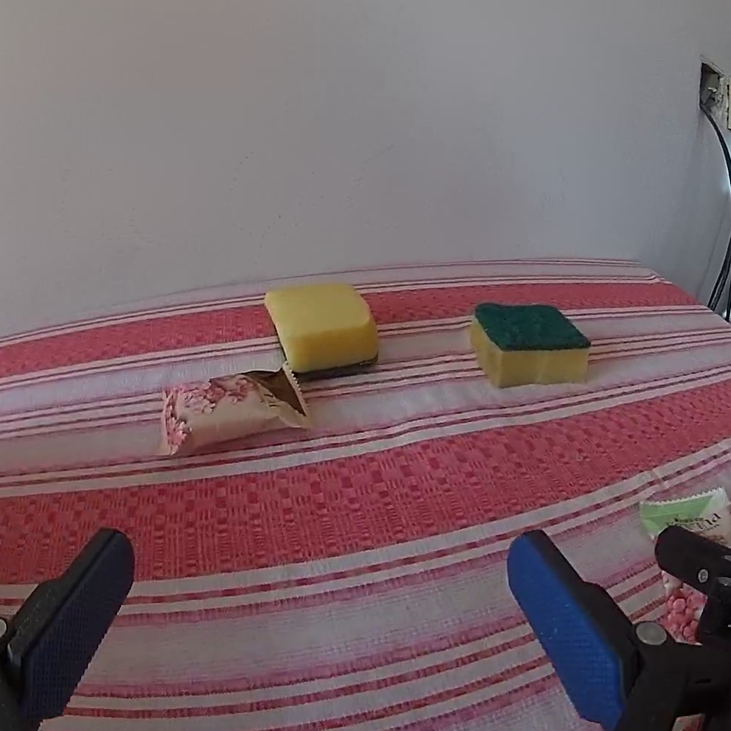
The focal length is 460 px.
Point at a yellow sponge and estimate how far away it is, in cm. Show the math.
Position in the image: (324, 323)
Opposite edges: (277, 332), (372, 318)
Apparent size = √((372 - 277)² + (332 - 318)²) = 96 px
Physical size ≈ 5.3 cm
Depth = focal length × physical size / apparent size = 460 × 5.3 / 96 = 25.4 cm
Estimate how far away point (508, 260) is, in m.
0.418
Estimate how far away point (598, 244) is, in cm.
43.1
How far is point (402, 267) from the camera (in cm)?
38.8
